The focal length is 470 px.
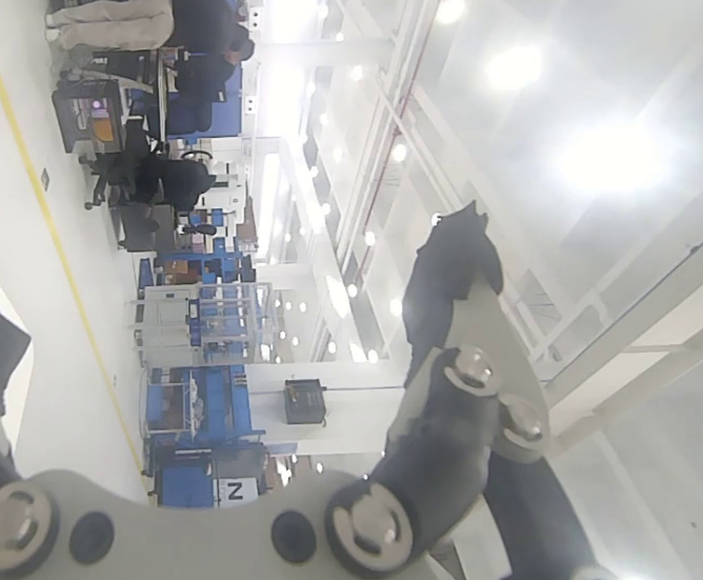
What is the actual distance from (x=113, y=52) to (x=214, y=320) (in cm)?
382.3

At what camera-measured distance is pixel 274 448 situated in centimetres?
654.7

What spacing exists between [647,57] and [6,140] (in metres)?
4.277

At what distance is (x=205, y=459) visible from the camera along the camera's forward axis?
619.8 centimetres

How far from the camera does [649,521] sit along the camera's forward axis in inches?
197.39

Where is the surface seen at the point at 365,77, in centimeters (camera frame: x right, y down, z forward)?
(17.2, -285.6, 623.0)

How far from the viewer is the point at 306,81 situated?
618.7cm

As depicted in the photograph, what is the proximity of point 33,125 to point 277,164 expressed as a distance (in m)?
4.494

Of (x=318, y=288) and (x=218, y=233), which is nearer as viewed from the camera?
(x=218, y=233)

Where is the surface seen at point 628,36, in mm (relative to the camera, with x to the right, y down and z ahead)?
(1902, -1881, 3882)

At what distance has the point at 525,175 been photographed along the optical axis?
507.3 cm

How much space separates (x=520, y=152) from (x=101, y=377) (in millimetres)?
4446

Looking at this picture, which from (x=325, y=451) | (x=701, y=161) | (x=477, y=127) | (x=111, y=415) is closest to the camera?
(x=701, y=161)

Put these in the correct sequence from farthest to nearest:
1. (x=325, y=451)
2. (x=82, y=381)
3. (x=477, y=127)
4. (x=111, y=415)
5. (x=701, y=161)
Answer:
(x=325, y=451)
(x=477, y=127)
(x=111, y=415)
(x=701, y=161)
(x=82, y=381)

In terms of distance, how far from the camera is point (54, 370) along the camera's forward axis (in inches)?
105.98

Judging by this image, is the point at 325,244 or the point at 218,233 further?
the point at 325,244

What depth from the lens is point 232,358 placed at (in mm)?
6264

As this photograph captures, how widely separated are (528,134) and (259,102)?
310.9 centimetres

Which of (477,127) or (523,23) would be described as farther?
(477,127)

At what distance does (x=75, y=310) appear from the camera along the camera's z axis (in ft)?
10.220

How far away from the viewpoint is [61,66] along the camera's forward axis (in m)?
2.636

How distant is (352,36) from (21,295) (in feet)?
17.650

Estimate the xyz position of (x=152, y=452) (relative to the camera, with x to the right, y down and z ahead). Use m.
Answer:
(-2.539, 2.032, 5.896)
